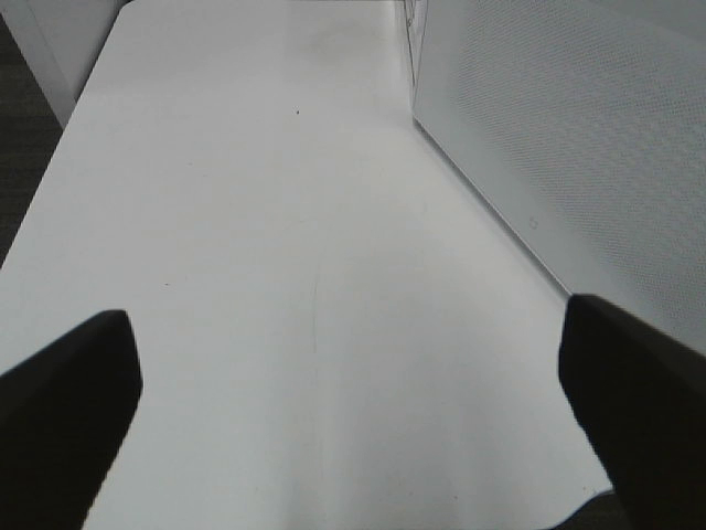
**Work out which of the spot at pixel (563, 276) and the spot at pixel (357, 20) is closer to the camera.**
The spot at pixel (563, 276)

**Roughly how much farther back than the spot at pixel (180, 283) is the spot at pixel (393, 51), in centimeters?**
20.2 centimetres

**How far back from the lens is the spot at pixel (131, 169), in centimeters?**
51.2 centimetres

